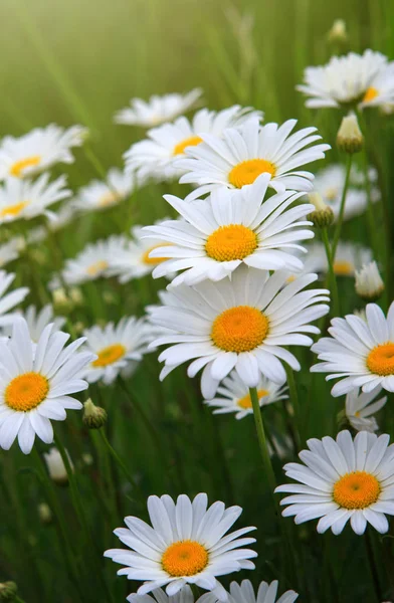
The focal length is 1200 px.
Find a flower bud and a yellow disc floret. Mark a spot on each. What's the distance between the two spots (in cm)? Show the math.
Flower bud: pixel (369, 282), depth ≈ 42.7 cm
Yellow disc floret: pixel (239, 329), depth ≈ 36.2 cm
Gap across the image ≈ 5.1 cm
Depth gap = 42.7 - 36.2 = 6.5 cm
Distance = sqrt(gap across the image^2 + depth gap^2) = sqrt(5.1^2 + 6.5^2) = 8.3 cm
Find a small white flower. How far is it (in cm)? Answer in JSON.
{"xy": [183, 546], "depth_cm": 35.9}
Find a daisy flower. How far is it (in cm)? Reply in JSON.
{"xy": [237, 327], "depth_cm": 36.3}
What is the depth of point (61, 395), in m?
0.38
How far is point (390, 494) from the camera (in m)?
0.35
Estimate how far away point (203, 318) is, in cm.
37.3
